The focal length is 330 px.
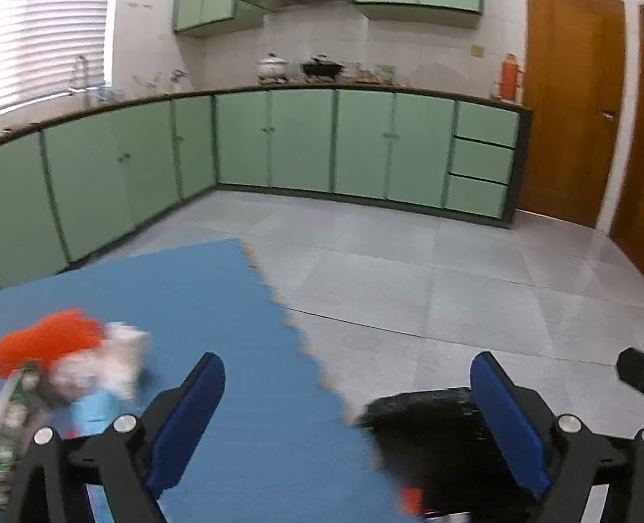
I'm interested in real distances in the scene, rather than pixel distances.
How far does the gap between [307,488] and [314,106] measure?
2.10 m

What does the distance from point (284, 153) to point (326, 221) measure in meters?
0.64

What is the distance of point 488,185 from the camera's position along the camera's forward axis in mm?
1778

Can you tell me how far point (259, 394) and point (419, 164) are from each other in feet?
6.25

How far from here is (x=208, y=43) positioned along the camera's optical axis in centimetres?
245.3

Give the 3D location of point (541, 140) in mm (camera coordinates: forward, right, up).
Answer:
(1959, 1631, 938)

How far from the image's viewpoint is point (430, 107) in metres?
1.70

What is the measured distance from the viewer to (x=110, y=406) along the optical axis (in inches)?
6.36

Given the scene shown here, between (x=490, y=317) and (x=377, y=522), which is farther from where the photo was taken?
(x=490, y=317)

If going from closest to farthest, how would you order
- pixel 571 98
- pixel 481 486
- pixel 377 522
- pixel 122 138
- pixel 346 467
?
pixel 377 522 → pixel 346 467 → pixel 481 486 → pixel 122 138 → pixel 571 98

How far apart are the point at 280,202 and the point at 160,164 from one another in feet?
2.79

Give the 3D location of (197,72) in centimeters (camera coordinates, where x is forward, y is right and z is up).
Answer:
(251.2, -117.6, 172.5)

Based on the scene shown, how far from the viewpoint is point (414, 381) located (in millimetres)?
858

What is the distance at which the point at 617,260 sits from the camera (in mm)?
1529

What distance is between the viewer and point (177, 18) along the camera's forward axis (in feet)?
6.54

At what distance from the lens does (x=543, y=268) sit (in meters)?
1.42

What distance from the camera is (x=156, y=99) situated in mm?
1631

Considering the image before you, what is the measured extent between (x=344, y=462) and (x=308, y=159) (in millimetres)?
2098

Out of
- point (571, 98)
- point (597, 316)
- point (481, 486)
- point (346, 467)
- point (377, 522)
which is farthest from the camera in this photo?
point (571, 98)

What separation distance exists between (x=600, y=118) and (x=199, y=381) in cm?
293.0

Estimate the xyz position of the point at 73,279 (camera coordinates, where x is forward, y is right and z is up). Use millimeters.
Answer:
(357, -346, -22)

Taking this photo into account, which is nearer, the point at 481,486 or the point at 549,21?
the point at 481,486

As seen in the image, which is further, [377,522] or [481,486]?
[481,486]
